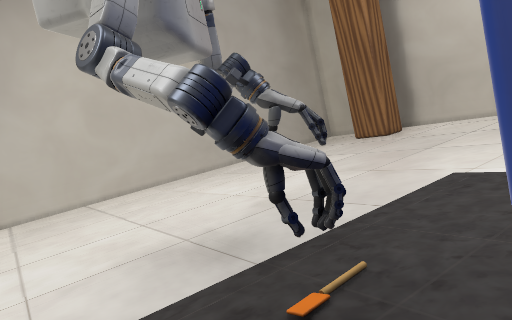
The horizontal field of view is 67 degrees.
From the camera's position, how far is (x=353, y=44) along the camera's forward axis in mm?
2663

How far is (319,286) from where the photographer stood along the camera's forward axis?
0.615 m

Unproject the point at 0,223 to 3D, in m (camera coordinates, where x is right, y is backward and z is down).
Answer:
(-1.426, -2.175, 0.354)

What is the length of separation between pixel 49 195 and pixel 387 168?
1922 millimetres

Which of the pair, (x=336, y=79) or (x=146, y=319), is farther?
(x=336, y=79)

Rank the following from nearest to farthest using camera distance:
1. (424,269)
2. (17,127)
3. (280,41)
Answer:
(424,269), (17,127), (280,41)

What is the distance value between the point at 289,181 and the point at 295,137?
1.709m

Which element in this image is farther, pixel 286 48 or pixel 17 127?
pixel 286 48

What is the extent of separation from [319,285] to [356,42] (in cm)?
232.6

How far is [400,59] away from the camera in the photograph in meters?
2.846

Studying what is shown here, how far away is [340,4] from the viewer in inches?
105.27

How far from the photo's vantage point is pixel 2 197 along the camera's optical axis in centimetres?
218.5

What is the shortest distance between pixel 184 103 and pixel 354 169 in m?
1.299

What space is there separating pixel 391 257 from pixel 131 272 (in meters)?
0.591

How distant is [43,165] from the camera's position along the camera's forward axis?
2302mm

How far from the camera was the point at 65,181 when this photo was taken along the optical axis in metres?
2.363

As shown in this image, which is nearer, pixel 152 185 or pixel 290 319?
pixel 290 319

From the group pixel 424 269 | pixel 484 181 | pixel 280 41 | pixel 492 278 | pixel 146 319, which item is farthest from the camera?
pixel 280 41

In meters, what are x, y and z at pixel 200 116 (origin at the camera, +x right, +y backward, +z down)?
(-0.063, -0.439, -0.049)

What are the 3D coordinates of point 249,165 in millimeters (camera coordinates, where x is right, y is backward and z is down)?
(-45, -2681, 38)

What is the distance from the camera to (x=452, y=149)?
1.593 meters

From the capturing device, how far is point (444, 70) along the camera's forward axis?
260.1cm

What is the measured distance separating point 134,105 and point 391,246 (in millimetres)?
2238
